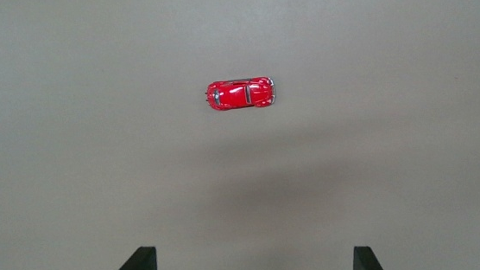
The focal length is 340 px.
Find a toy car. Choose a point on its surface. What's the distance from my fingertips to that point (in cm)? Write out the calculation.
Where the fingertips would meet: at (256, 253), depth ≈ 16.4 cm
Toy car: at (243, 93), depth ≈ 55.4 cm
Forward = object depth - fingertip depth = 55.4 - 16.4 = 39.0 cm
Right of the fingertips ≈ -4.6 cm
Down from the fingertips ≈ -11.8 cm
Distance = √(forward² + right² + down²) = √(39.0² + (-4.6)² + (-11.8)²) = 41.0 cm
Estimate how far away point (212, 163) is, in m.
0.591
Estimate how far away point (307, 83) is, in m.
0.561
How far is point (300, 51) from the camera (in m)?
0.550
